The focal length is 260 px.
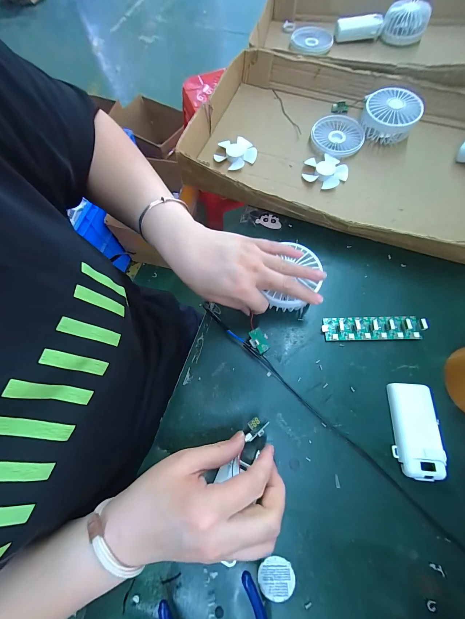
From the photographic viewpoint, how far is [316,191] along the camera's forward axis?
413 mm

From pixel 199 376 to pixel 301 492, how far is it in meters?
0.17

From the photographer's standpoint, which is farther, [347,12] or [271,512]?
[347,12]

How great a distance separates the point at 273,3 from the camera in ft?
1.80

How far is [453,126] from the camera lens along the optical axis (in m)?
0.43

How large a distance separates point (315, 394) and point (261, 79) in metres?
0.57

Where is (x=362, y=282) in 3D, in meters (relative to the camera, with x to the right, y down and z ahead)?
(0.183, -0.038, 0.359)

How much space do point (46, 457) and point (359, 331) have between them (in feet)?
1.10

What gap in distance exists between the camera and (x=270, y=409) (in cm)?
30.1

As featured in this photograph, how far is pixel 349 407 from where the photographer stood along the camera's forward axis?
0.30 m

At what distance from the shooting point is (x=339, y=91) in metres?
0.47

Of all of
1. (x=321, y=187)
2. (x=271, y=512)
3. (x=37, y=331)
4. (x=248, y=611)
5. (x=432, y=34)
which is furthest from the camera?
(x=432, y=34)

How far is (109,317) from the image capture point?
220 mm

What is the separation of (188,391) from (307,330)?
17.1 centimetres

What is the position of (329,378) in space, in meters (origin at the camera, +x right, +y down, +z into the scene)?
(0.118, 0.084, 0.311)

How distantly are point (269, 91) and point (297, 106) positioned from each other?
0.206 ft

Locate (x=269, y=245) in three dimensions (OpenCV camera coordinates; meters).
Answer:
(0.042, -0.073, 0.289)

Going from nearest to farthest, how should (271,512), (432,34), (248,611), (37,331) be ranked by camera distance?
(37,331) < (271,512) < (248,611) < (432,34)

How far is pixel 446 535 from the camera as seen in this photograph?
0.818 ft

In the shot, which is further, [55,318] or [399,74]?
[399,74]

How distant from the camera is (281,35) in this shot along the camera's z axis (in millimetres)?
585

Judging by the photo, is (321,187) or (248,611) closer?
(248,611)

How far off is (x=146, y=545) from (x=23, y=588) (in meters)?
0.11
